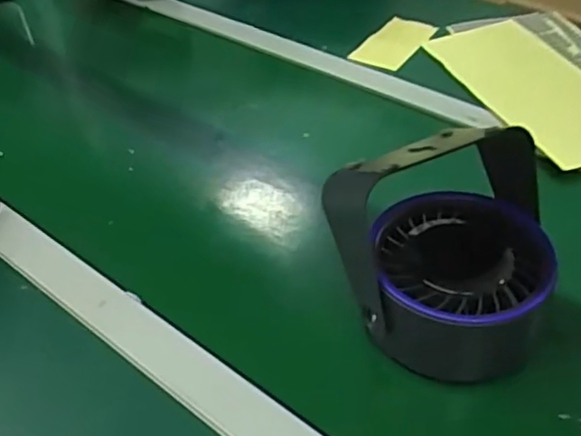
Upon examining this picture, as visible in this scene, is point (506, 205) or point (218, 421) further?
point (506, 205)

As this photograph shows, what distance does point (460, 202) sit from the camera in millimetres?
497

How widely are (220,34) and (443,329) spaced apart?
657 mm

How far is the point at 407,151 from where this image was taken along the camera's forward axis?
47.8 centimetres

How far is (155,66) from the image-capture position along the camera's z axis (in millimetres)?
1089

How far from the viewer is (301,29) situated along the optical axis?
1.08m

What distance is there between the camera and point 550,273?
417mm

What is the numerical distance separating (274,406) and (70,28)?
2.993 ft

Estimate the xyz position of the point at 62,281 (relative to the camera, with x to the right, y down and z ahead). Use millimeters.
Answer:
(-197, 55, 544)

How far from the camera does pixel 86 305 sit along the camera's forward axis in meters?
0.52

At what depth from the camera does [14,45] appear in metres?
1.09

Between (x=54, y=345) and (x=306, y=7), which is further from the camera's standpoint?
(x=306, y=7)

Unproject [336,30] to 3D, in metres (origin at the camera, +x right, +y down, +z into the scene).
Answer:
(0.080, -0.325, 1.067)

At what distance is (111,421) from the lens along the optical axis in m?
0.45

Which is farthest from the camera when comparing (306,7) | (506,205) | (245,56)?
(306,7)

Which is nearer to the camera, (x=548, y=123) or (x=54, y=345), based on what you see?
(x=54, y=345)

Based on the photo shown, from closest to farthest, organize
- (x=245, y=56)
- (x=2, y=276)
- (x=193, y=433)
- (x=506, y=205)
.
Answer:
(x=193, y=433) < (x=506, y=205) < (x=2, y=276) < (x=245, y=56)

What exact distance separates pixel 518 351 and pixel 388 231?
13.0 cm

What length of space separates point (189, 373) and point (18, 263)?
21.3 cm

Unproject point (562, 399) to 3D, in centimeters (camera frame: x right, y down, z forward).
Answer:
(19.2, 12.8, 42.8)

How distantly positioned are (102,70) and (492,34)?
26.52 inches

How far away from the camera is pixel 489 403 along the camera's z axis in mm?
443

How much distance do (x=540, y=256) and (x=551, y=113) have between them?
23.17 inches
